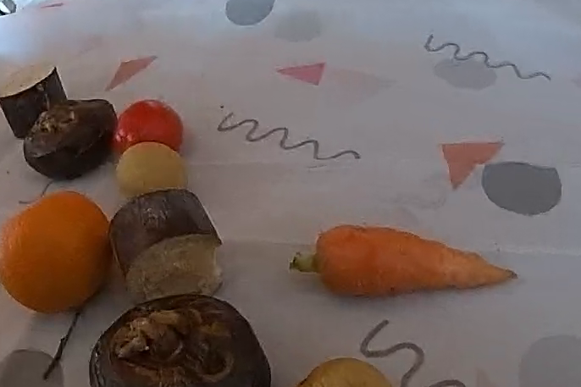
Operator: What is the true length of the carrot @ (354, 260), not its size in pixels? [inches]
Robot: 2.4 in.
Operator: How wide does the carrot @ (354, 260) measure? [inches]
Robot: 0.7 in.
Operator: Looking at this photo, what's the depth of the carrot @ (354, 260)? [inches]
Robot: 5.8 in.
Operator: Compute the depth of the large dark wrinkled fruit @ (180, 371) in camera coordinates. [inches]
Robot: 4.6 in.
